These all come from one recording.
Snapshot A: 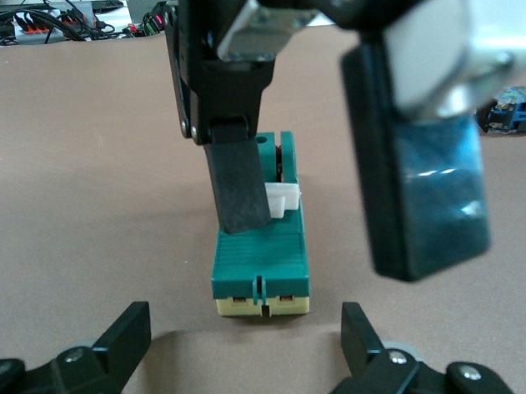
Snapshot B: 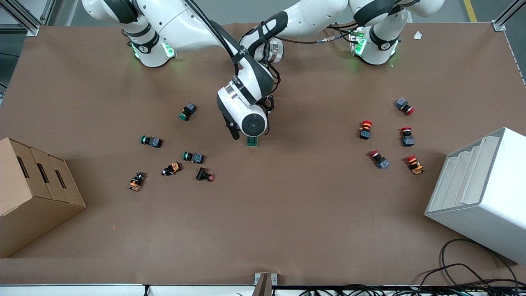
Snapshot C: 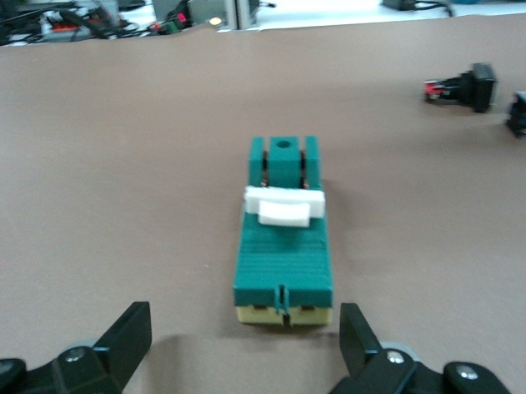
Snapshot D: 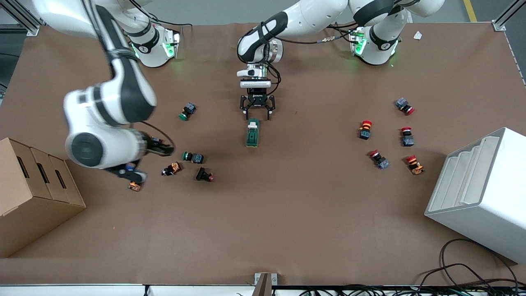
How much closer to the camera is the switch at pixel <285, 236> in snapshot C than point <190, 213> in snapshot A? 2.4 inches
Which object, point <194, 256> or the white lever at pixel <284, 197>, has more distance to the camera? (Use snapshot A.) point <194, 256>
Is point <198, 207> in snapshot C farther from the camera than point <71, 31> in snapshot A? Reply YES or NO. NO
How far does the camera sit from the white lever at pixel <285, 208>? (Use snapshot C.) 6.5 inches
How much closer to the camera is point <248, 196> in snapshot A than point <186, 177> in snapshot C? 4.7 inches
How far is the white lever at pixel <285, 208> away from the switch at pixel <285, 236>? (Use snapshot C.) 0.6 inches
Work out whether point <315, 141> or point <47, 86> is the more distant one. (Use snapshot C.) point <47, 86>
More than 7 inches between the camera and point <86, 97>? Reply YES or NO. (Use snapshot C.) YES
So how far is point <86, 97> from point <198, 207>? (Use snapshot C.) 11.6 inches
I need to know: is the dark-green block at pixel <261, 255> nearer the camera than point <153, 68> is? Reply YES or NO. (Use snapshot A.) YES
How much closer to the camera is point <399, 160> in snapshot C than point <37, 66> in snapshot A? 10.5 inches
